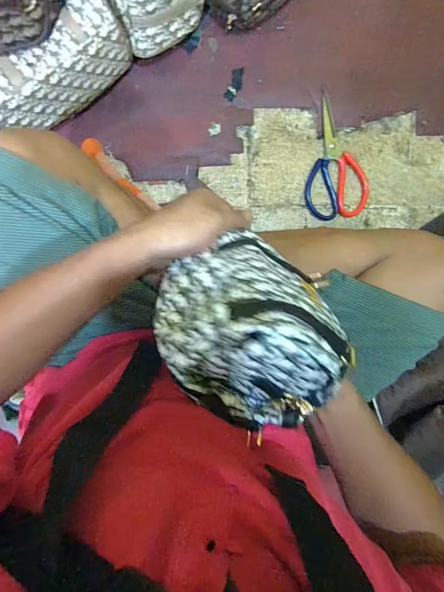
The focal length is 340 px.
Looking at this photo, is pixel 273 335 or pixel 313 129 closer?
pixel 273 335

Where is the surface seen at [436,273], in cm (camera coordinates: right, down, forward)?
(27.3, -2.8, 43.8)

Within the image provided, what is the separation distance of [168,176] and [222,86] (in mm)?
181

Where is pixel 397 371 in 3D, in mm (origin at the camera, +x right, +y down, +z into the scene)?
(238, 103, 468)

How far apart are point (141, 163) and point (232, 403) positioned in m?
0.47

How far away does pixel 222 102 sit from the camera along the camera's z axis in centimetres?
59.8

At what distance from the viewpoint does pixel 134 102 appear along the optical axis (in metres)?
0.59

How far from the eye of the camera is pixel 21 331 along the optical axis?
0.29 m

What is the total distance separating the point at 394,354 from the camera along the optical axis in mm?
457

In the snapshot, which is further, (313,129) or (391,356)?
(313,129)

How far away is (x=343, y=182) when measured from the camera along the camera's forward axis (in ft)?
2.07

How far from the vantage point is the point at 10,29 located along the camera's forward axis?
439 mm

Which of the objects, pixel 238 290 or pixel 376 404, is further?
pixel 376 404

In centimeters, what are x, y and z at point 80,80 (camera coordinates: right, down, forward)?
(-20.8, -31.6, 50.1)

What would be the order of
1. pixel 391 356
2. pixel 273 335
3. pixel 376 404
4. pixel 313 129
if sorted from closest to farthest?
pixel 273 335
pixel 391 356
pixel 376 404
pixel 313 129

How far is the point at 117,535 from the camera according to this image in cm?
18.2

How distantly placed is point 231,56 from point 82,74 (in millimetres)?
254

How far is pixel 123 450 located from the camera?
0.768ft

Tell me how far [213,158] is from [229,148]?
0.110 ft

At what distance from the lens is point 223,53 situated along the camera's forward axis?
587mm

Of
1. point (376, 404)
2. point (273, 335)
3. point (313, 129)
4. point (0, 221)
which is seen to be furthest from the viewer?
point (313, 129)

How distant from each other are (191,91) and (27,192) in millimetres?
372

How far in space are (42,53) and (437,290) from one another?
61.3 centimetres
